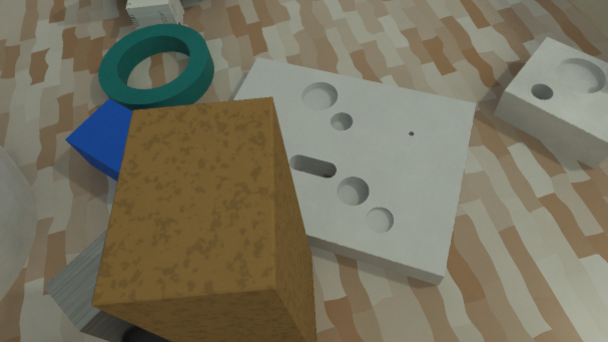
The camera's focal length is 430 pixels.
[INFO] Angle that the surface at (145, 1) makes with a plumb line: 88 degrees
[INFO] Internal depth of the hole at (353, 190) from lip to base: 12 mm
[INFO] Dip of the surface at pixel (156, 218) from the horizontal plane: 0 degrees
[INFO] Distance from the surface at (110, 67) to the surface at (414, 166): 324 mm
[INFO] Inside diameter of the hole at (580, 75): 42 mm
